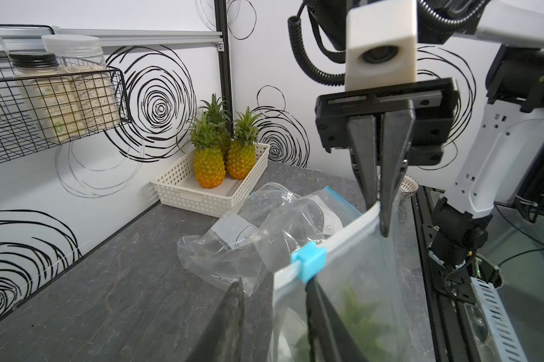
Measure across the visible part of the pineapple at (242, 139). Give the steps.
Real span ≈ 22.3 cm
Edges: (239, 179), (246, 108)
Apparent span = sqrt((246 - 239)^2 + (179 - 108)^2) = 71 px
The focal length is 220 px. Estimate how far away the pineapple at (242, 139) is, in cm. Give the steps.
Depth = focal length * real span / apparent span = 220 * 22.3 / 71 = 69.1 cm
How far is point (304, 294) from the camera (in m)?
0.088
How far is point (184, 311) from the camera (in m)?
0.413
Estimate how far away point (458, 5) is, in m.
0.198
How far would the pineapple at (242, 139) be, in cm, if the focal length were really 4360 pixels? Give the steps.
Depth = focal length * real span / apparent span = 4360 * 22.3 / 71 = 1369.4 cm
